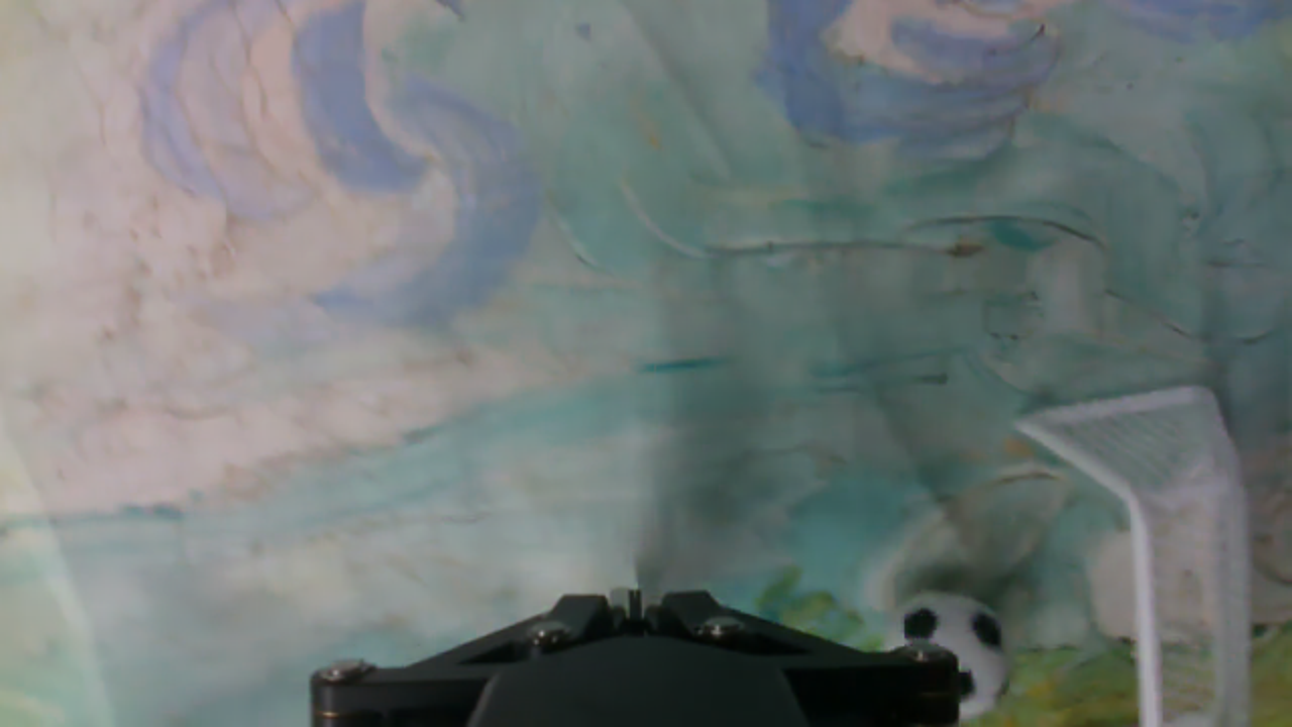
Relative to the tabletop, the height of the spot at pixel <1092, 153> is 0 cm.
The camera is 25 cm above the tabletop.
